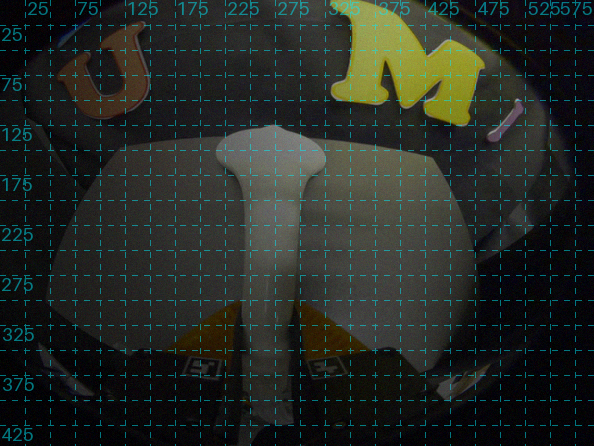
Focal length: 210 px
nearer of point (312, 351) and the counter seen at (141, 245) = point (312, 351)
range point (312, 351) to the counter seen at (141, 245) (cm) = 17.8
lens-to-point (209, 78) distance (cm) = 28.7
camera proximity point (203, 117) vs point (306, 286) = point (306, 286)
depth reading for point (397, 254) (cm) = 17.5
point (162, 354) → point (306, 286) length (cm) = 11.6
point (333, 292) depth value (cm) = 15.3
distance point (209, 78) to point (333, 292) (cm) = 45.9
